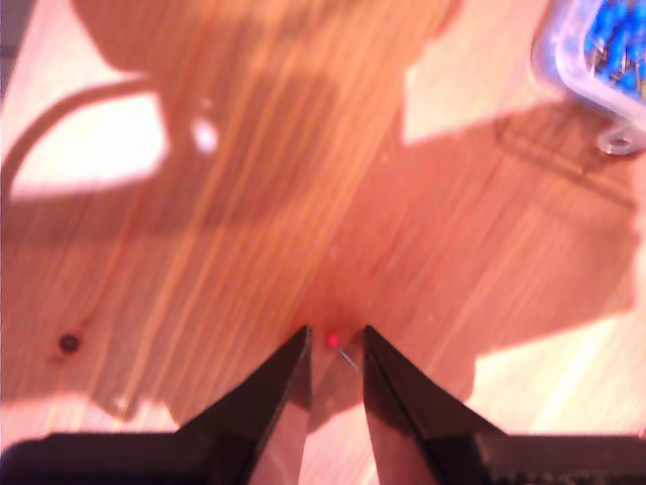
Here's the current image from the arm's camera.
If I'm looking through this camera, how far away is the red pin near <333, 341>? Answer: 5.2 in
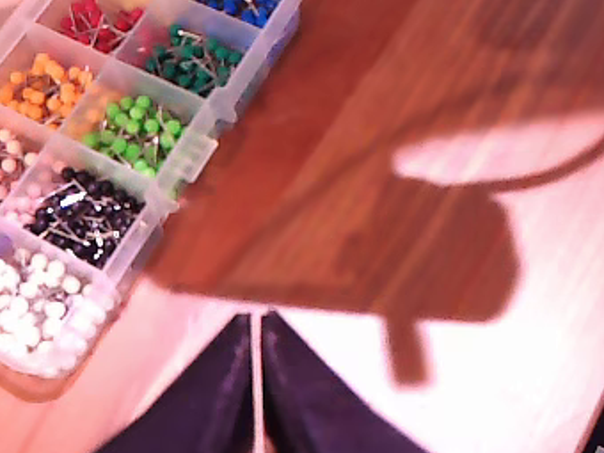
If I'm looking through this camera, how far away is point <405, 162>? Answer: 8.2 in
